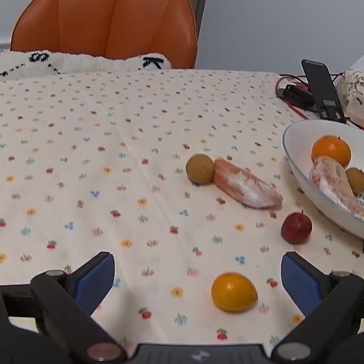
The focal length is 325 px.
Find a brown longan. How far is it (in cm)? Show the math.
Pixel: (201, 170)
Edges: (200, 153), (200, 185)
Apparent span = 185 - 153 = 32 px
True span ≈ 2.8 cm
Depth = focal length * true span / apparent span = 325 * 2.8 / 32 = 28.4 cm
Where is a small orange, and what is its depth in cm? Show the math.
Pixel: (234, 292)
Edges: (210, 293), (257, 293)
Apparent span = 257 - 210 = 47 px
True span ≈ 2.8 cm
Depth = focal length * true span / apparent span = 325 * 2.8 / 47 = 19.4 cm
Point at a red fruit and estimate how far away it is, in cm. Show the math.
Pixel: (296, 228)
Edges: (289, 243), (304, 213)
Apparent span = sqrt((304 - 289)^2 + (243 - 213)^2) = 34 px
True span ≈ 2.5 cm
Depth = focal length * true span / apparent span = 325 * 2.5 / 34 = 23.9 cm
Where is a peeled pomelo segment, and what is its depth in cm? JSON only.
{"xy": [248, 186], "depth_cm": 26.8}
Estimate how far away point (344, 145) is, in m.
0.322
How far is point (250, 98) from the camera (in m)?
0.484
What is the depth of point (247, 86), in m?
0.526
